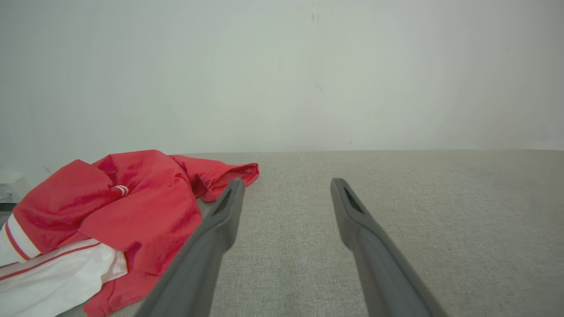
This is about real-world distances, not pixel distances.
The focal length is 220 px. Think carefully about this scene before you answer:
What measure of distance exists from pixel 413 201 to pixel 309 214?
0.448ft

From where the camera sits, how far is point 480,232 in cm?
23.0

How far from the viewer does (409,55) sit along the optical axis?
575 millimetres

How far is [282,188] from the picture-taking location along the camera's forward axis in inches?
11.94

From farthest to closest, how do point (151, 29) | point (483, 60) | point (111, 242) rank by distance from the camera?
point (483, 60)
point (151, 29)
point (111, 242)

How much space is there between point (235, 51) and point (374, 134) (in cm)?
47.7

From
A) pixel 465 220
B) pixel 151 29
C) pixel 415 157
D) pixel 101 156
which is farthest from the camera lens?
pixel 101 156

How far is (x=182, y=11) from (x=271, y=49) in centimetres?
22.7

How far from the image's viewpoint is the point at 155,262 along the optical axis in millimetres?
188

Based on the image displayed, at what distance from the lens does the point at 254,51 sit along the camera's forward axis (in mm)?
552

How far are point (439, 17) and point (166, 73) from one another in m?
0.721

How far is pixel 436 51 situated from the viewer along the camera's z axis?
574 millimetres

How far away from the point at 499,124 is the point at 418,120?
302mm

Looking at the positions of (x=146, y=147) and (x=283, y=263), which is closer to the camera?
(x=283, y=263)

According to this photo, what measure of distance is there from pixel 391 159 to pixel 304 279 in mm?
293

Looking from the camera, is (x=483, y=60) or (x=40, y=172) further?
(x=40, y=172)

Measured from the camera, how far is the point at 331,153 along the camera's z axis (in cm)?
41.3

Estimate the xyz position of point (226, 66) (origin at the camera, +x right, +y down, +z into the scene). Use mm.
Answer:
(-144, -267, 566)

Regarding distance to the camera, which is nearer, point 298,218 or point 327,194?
point 298,218

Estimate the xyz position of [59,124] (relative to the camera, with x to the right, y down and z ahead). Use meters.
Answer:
(-0.656, -0.128, 0.611)

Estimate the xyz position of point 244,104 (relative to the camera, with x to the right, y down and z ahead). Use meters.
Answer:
(-0.105, -0.180, 0.617)

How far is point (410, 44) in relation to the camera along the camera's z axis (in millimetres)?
562

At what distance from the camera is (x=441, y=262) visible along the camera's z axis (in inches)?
7.93
